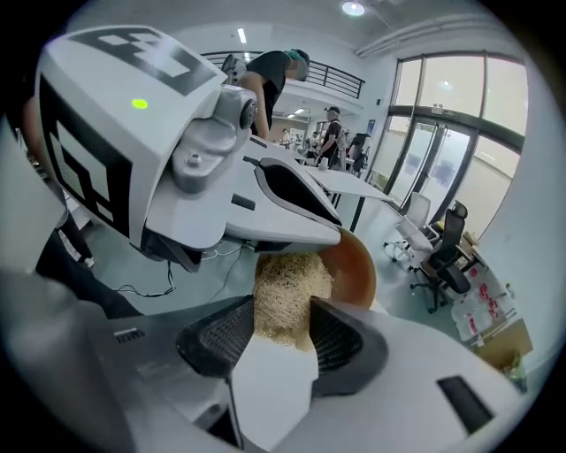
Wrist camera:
Who is nearer to the camera, the spot at [375, 215] or the spot at [401, 247]? Answer in JSON.
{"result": "spot at [401, 247]"}
How far from the spot at [394, 241] is the spot at [395, 208] (feet)? Round it. Answer in JSON.
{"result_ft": 5}
How much distance separates the camera from the spot at [370, 218] (feet)? Round it. Answer in JSON.
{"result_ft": 7}
Taking depth into account, what's the distance between the spot at [396, 242] and the spot at [375, 215] (feet)? Round it. Answer in JSON.
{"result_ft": 3}
Depth of the spot at [394, 241] from the viewer (feet)? Round it. Answer in JSON.
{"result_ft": 6}
Report the depth value at the spot at [395, 208]. [feet] Round it. Answer in JSON.
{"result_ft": 9}
